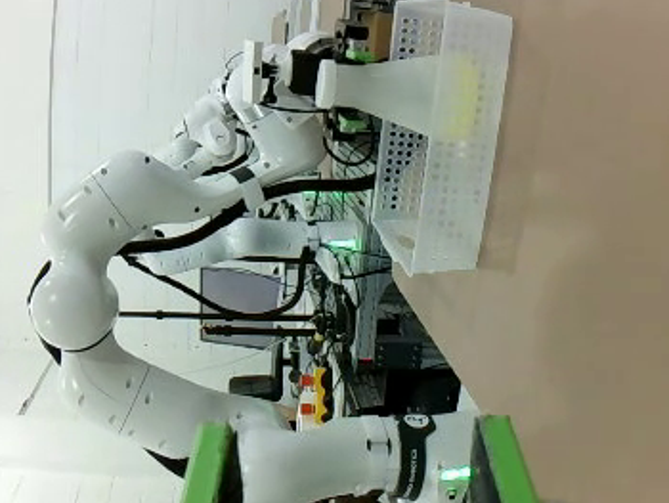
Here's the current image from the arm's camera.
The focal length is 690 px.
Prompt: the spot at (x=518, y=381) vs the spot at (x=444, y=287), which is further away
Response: The spot at (x=444, y=287).

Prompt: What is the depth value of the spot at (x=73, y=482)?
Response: 3.54 m.

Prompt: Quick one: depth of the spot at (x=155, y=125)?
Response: 4.22 m.

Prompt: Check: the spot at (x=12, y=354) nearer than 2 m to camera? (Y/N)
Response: N.

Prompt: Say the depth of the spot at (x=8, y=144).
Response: 4.01 m.

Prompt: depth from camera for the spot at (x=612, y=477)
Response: 0.44 m.

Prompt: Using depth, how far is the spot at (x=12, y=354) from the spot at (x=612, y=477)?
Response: 4.70 m.

